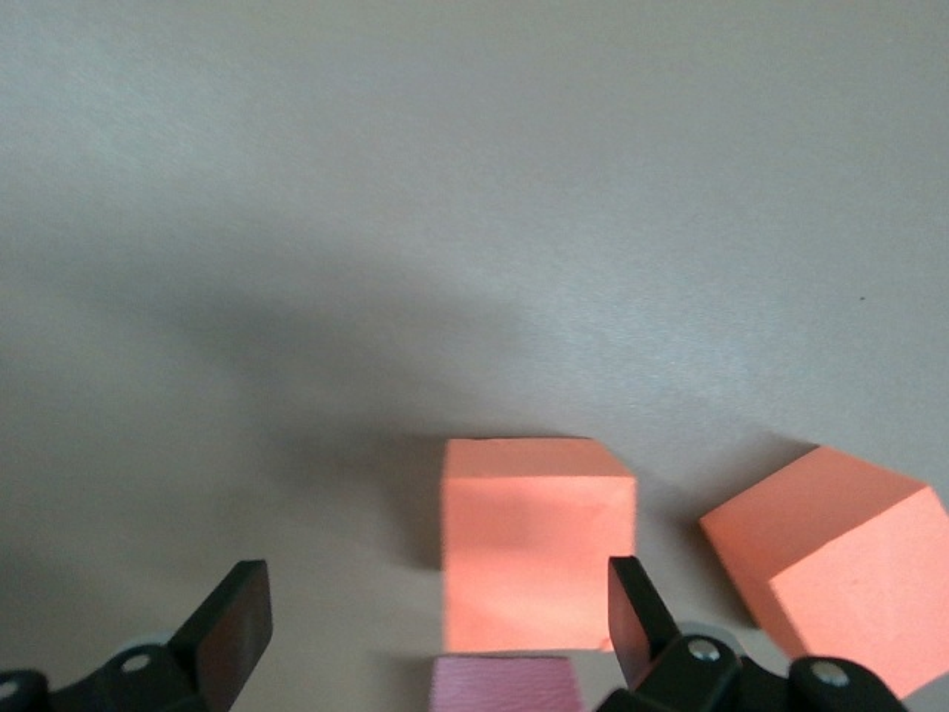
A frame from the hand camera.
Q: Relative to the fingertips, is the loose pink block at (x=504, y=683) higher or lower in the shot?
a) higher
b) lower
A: b
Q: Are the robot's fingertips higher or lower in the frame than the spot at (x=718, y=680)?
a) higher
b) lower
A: a
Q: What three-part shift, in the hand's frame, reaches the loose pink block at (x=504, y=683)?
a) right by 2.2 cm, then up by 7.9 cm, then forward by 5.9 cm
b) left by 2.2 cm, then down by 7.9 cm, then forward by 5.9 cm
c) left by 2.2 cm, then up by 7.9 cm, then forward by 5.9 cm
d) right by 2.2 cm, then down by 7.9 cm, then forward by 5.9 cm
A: d
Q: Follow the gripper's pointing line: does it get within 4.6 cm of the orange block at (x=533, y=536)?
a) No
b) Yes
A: b
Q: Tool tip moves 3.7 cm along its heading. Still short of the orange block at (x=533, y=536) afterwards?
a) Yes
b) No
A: b
